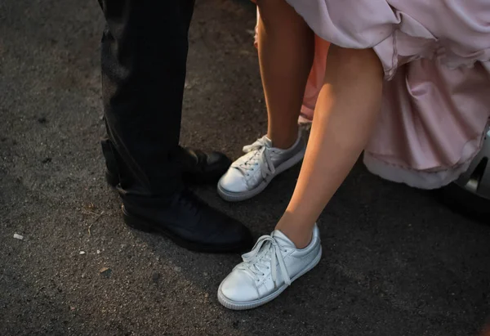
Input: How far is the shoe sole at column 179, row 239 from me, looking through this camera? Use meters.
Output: 1.88 meters
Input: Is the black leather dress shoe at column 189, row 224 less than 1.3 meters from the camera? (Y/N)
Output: N
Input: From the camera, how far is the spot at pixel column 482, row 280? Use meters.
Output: 1.87 meters
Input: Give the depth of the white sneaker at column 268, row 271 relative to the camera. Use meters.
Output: 1.79 meters
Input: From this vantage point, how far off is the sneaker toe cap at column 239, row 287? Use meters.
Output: 1.77 meters
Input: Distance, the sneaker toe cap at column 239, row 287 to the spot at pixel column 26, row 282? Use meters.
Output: 0.42 meters
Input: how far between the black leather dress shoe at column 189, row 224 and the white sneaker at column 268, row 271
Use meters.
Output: 0.19 meters
